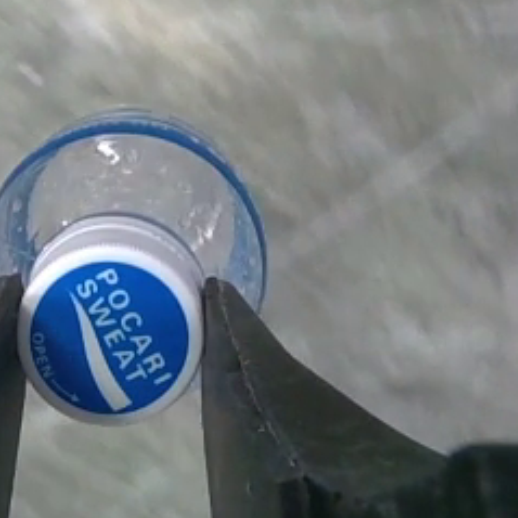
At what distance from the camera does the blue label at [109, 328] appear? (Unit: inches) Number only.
5.2
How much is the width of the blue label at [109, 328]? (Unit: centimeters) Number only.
2.4
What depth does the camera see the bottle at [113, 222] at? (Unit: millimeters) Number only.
141
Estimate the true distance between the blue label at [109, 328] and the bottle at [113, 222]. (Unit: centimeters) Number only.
1.9
